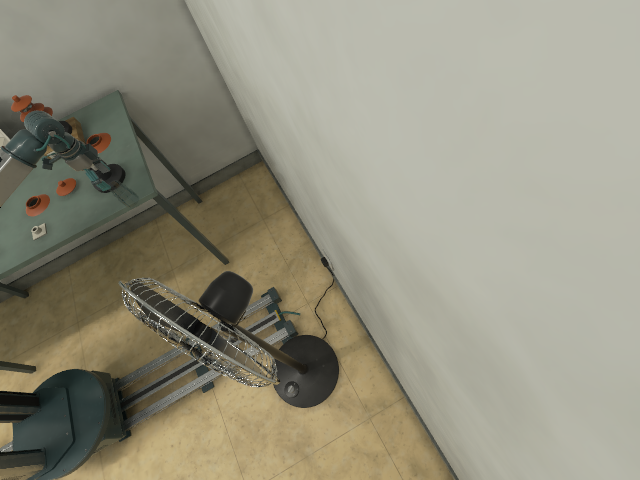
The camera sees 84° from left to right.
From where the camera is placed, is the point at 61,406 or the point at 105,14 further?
the point at 61,406

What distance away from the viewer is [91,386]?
160.4 centimetres

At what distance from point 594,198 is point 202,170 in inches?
87.98

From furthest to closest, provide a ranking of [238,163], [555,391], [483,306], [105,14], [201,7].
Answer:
1. [238,163]
2. [105,14]
3. [201,7]
4. [483,306]
5. [555,391]

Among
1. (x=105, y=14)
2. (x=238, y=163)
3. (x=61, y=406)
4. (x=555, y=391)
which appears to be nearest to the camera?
(x=555, y=391)

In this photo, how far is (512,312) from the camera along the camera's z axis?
0.781 feet

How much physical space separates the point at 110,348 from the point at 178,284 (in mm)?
478

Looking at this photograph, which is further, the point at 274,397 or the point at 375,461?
the point at 274,397

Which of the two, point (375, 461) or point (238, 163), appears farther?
point (238, 163)

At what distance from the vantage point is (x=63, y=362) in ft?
6.388

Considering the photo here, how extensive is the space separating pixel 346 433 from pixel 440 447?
40.0 cm

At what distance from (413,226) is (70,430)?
1840 mm

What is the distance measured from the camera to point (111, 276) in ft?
7.028

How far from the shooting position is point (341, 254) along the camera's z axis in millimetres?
1015

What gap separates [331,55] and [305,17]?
0.044m

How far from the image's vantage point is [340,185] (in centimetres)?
53.4

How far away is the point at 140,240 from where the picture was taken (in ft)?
7.293

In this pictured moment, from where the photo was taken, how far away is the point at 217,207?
222.9 centimetres

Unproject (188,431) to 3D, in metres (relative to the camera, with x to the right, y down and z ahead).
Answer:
(-0.615, 0.895, 1.673)

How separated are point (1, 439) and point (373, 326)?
2.014 m

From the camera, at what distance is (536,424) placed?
30.5 cm

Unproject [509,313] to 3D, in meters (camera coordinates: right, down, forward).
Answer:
(0.128, 0.050, 0.243)

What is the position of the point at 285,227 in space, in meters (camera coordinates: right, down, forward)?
(-0.200, -0.072, 2.075)
